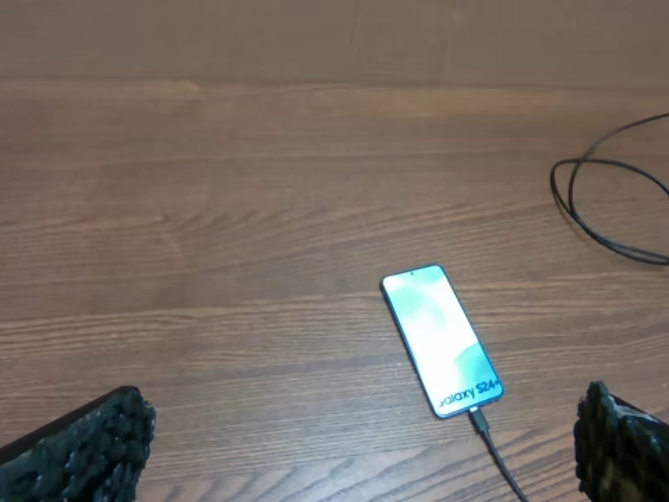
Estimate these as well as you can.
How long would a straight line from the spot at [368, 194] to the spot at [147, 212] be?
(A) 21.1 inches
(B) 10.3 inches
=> B
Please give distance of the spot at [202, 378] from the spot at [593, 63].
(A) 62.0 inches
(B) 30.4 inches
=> B
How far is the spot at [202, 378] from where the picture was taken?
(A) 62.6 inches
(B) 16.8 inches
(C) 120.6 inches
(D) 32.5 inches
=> B
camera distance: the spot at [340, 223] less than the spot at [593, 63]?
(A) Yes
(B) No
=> A
